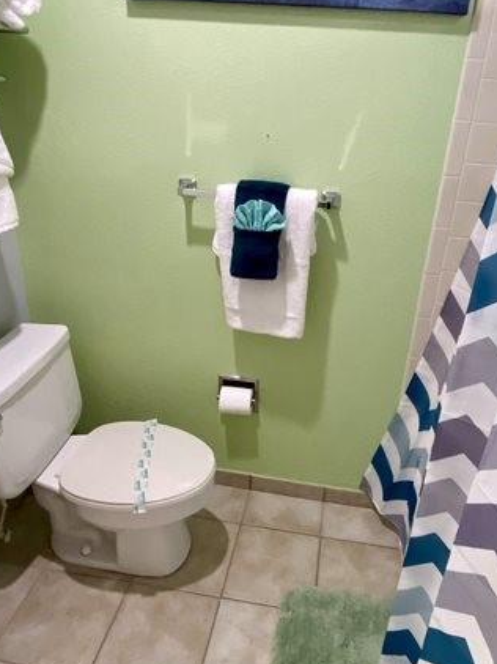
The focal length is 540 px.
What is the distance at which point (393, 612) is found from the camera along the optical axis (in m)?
1.35

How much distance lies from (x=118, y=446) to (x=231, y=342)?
482 millimetres

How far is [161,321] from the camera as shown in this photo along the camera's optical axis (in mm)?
1843

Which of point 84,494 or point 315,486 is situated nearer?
point 84,494

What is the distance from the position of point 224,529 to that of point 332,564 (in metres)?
0.39

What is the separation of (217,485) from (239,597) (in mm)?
476

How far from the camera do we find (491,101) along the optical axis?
4.47 feet

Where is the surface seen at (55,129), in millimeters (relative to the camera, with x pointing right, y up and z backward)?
(-566, 601, -1627)

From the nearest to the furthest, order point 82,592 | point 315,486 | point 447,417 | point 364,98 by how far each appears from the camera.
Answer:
point 447,417
point 364,98
point 82,592
point 315,486

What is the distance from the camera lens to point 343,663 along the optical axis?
1467mm

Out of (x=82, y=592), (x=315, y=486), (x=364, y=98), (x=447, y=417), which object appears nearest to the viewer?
(x=447, y=417)

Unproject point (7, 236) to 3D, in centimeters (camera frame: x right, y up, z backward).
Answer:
(-76, 30, -176)

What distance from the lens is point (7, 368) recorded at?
5.05 ft

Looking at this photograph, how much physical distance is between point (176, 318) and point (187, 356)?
14 cm

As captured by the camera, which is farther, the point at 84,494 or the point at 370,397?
the point at 370,397

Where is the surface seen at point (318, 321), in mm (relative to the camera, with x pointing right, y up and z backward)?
(228, 35, -1722)

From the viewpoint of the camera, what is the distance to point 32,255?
1817 millimetres

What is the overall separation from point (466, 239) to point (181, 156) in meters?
0.87

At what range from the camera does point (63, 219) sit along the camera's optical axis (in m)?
1.75

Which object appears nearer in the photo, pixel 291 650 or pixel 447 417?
pixel 447 417

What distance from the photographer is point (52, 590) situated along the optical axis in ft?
5.56

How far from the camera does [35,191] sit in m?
1.72

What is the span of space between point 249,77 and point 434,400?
1022 mm
